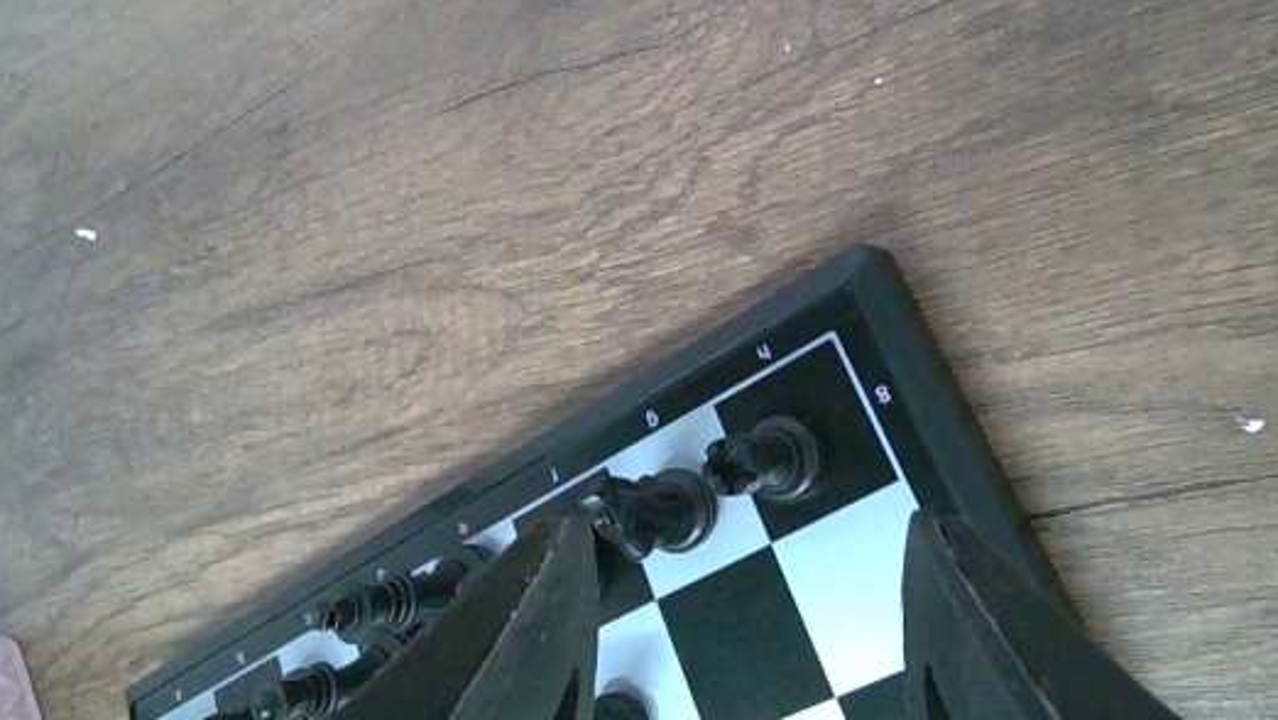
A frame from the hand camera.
Prompt: I'd like to know the width of the black pawn at (772, 464). I need it in inches.
Response: approximately 0.6 inches

Prompt: Could you estimate how far the board at (755, 640) is from the camera (inches)?
Response: approximately 7.7 inches

